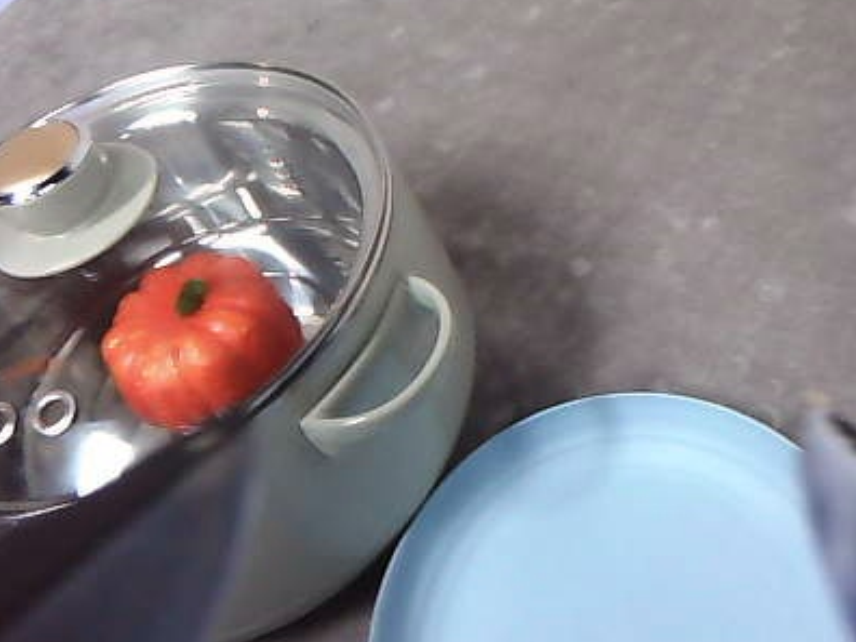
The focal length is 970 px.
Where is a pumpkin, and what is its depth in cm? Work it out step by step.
Pixel: (199, 338)
Opposite edges: (120, 391), (270, 286)
Apparent size = sqrt((270 - 120)^2 + (391 - 286)^2) = 183 px
Actual size: about 7.5 cm
Distance from the camera = focal length * actual size / apparent size = 970 * 7.5 / 183 = 39.8 cm
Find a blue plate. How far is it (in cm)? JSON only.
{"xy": [666, 567], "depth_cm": 40.1}
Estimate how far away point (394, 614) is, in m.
0.40
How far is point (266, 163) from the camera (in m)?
0.48
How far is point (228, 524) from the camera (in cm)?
12.5
